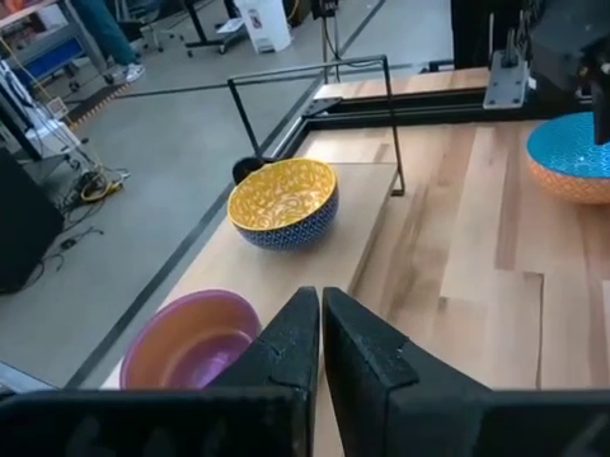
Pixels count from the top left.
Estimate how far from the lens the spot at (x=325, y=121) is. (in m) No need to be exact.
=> 0.7
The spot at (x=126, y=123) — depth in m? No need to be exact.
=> 3.6
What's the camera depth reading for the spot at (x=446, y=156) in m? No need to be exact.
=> 0.6
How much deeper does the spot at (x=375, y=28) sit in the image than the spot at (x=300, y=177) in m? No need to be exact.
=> 3.1
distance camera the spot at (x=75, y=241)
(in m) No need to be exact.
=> 2.4
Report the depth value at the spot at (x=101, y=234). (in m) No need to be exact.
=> 2.4
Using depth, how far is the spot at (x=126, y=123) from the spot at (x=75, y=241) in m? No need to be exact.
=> 1.6
